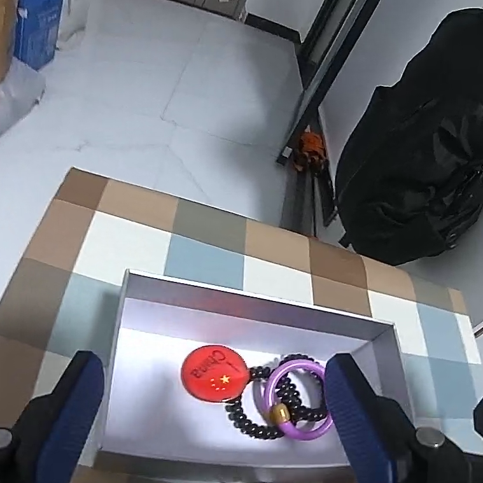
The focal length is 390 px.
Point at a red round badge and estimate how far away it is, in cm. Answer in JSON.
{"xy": [214, 374], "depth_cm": 23.9}
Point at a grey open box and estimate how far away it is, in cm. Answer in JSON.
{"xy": [149, 294], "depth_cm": 21.9}
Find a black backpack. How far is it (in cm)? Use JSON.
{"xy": [436, 161], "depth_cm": 44.7}
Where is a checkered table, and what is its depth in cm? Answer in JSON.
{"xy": [137, 237], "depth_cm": 29.9}
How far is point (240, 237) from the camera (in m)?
0.338
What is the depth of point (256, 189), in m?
1.083
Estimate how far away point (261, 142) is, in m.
1.246
